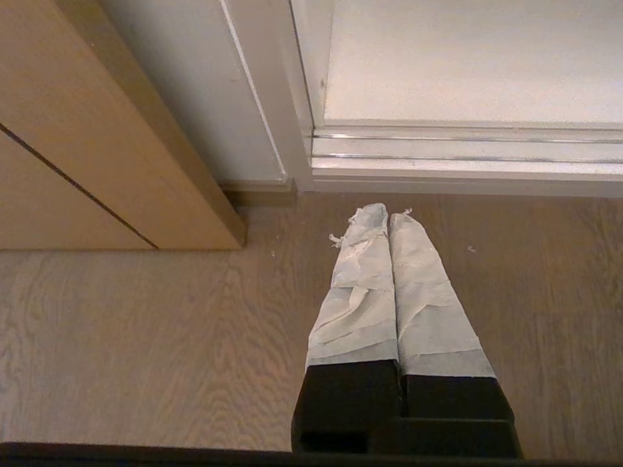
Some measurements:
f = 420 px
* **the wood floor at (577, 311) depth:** 683 mm
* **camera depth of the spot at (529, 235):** 746 mm
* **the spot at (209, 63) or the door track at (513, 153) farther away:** the door track at (513, 153)
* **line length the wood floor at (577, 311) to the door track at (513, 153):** 301 mm
